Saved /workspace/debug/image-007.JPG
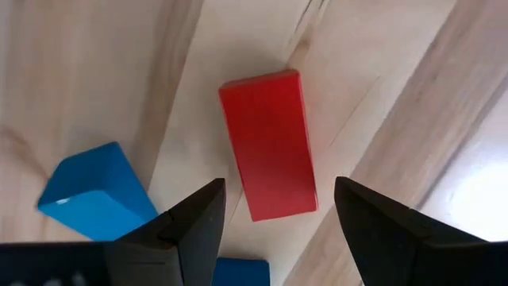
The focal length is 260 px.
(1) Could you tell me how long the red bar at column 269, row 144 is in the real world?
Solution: 6.1 centimetres
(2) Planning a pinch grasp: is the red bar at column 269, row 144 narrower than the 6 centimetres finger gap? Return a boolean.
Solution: true
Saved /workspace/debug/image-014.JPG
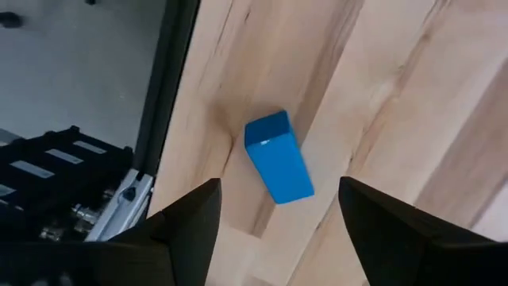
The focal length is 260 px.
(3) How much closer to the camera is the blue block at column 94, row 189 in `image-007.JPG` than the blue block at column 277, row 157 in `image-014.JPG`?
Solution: 6.5 centimetres
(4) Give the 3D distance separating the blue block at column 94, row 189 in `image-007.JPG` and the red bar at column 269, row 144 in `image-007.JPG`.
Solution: 7.0 centimetres
